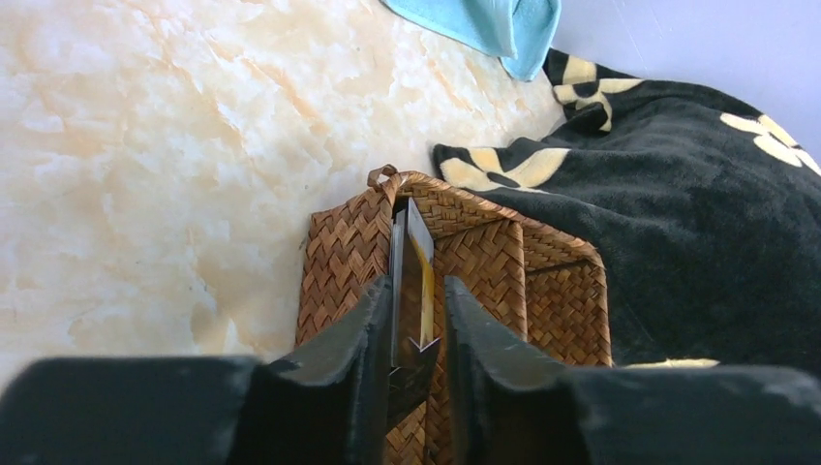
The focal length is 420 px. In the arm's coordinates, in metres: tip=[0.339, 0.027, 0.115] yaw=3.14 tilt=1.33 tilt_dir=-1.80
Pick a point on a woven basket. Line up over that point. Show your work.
Woven basket: pixel (548, 259)
Going straight down, the gripper lands at: (289, 321)
Offset right in the image ≈ 0.169 m
Offset up in the image ≈ 0.058 m
Image right, in the arm's axes = (cos(yaw), sin(yaw)) = (cos(3.14), sin(3.14)) = (-1.000, 0.002)
Image up, in the arm's axes = (-sin(yaw), cos(yaw)) = (-0.002, -1.000)
Move = offset right × image right + offset up × image up = 0.169 × (-1.000, 0.002) + 0.058 × (-0.002, -1.000) = (-0.169, -0.058) m
Target = tip + move = (0.339, 0.027) + (-0.169, -0.058) = (0.170, -0.031) m
Length of the move = √((-0.169)² + (-0.058)²) = 0.179 m
Lined up before the move (within 0.02 m)? 0.179 ≥ 0.02, so no
